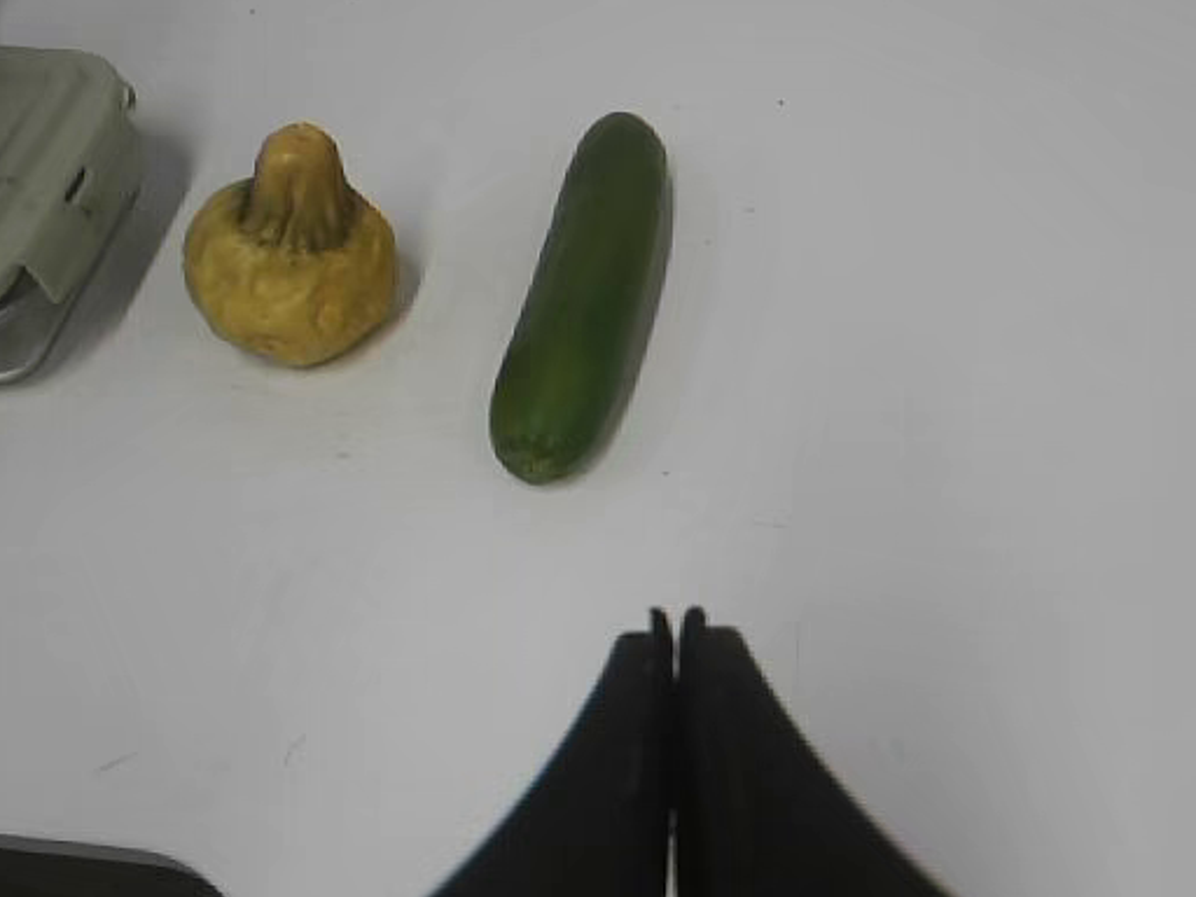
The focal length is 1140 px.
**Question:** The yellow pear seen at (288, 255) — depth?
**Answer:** 38.9 cm

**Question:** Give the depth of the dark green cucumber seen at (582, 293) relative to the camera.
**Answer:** 39.8 cm

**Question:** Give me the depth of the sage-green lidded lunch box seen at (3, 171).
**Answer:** 40.2 cm

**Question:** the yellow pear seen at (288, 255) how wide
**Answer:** 6.8 cm

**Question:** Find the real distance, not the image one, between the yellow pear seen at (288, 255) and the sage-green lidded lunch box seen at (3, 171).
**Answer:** 10.8 cm

